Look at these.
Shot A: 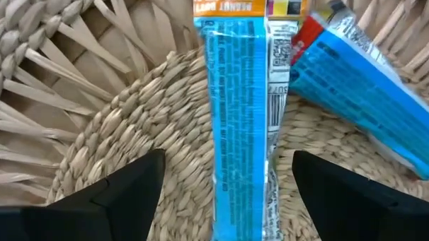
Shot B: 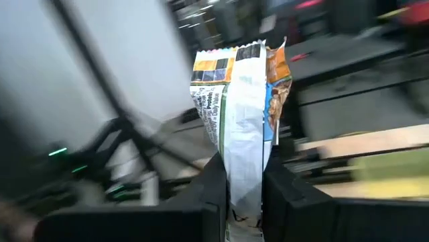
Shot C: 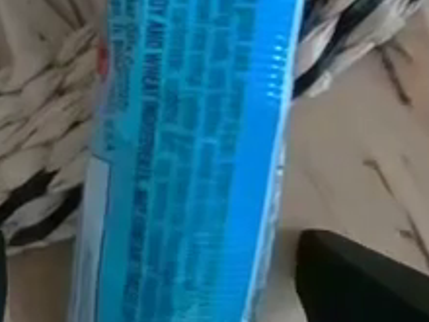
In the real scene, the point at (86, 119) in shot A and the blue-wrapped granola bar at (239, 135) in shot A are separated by 7 centimetres, point to point.
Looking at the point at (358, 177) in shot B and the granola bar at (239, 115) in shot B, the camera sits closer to the granola bar at (239, 115) in shot B.
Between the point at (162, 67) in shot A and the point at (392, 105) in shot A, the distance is 11 centimetres.
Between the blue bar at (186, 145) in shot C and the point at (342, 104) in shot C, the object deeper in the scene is the point at (342, 104) in shot C.
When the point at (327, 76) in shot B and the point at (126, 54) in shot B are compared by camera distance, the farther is the point at (126, 54) in shot B.
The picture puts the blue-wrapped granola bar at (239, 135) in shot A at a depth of 10 centimetres.
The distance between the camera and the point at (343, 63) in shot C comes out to 11 centimetres.
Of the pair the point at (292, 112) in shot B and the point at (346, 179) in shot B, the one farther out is the point at (292, 112) in shot B.
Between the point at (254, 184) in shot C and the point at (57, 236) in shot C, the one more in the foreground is the point at (254, 184) in shot C.
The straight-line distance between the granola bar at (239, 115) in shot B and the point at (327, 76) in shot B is 87 centimetres.
